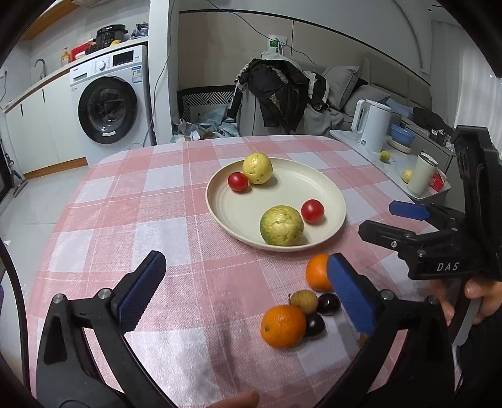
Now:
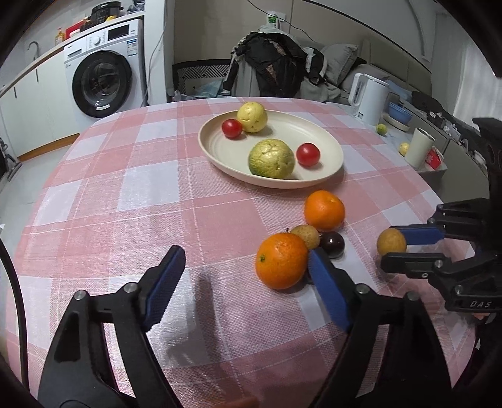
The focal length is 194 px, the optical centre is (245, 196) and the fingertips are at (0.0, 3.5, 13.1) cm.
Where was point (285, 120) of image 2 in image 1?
[290, 168]
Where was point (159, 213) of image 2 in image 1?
[173, 275]
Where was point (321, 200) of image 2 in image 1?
[320, 266]
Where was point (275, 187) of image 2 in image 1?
[281, 251]
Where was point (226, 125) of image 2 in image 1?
[232, 179]
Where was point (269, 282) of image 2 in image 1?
[272, 343]
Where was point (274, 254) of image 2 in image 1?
[276, 327]
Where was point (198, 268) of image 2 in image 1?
[211, 328]
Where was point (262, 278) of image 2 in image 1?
[266, 340]
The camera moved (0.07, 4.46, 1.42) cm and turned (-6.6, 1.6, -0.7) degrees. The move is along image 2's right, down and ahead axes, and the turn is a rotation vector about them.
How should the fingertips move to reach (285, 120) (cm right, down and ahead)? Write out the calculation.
Match in image 1: (290, 168)
Lens distortion: too large to triangulate
Estimated depth ≈ 31.4 cm
Right of the camera ≈ 6.9 cm
Down from the camera ≈ -13.1 cm
From the fingertips = (right, down, depth) - fingertips = (6.9, -13.1, 31.4) - (0.0, 3.5, 13.1) = (6.9, -16.6, 18.3) cm
Would closing now pinch that exact spot? no
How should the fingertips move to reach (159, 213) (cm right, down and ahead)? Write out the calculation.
Match in image 1: (173, 275)
Lens distortion: too large to triangulate
Estimated depth ≈ 17.5 cm
Right of the camera ≈ -8.4 cm
Down from the camera ≈ 1.7 cm
From the fingertips = (right, down, depth) - fingertips = (-8.4, 1.7, 17.5) - (0.0, 3.5, 13.1) = (-8.4, -1.8, 4.4) cm
Would closing now pinch that exact spot? no
